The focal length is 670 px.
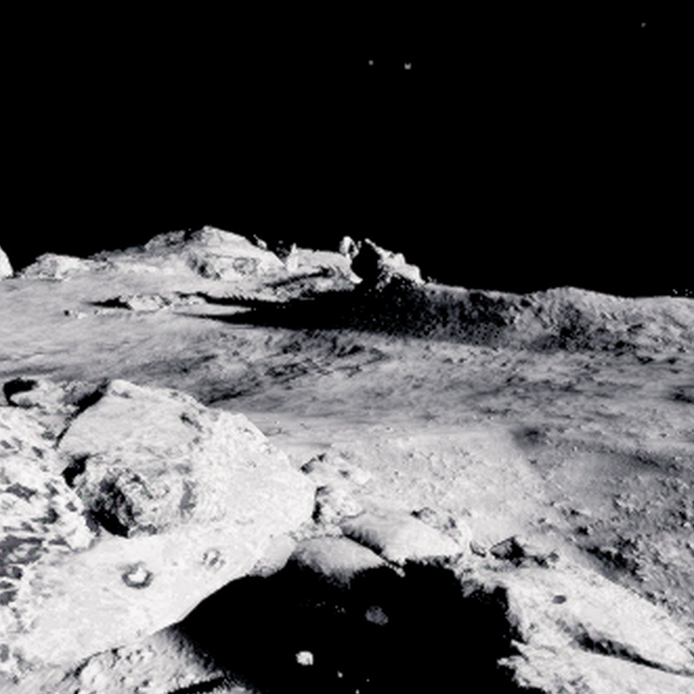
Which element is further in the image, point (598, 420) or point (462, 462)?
point (598, 420)

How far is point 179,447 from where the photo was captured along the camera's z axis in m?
3.10

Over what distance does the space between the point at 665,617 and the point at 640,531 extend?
6.49 ft

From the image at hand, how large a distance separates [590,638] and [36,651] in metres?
1.98

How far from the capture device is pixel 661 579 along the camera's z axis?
3.96 metres

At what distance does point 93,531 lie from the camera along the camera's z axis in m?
2.53

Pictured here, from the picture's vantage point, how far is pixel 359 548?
3.29 metres

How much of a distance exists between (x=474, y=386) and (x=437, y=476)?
31.4 feet

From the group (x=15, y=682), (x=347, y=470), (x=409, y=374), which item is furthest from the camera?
(x=409, y=374)

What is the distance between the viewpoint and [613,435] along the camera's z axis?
7.46 metres

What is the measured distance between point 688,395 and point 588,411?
244 centimetres

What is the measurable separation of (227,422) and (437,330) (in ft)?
84.7

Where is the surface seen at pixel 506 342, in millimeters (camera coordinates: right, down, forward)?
(6285, -101, 25655)

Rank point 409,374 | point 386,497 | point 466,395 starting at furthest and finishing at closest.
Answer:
1. point 409,374
2. point 466,395
3. point 386,497

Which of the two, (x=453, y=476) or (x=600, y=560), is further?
(x=453, y=476)

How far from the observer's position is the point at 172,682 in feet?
8.65

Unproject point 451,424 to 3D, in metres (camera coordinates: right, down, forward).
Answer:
(1.44, 1.06, 8.90)

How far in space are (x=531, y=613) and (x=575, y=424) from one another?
6.07 m

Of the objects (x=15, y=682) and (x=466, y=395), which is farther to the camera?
(x=466, y=395)

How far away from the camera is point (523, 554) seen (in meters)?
3.63

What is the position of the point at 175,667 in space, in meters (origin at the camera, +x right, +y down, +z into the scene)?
(-0.67, 1.28, 2.73)

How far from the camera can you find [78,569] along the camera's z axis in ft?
7.75

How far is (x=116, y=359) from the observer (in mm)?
26860
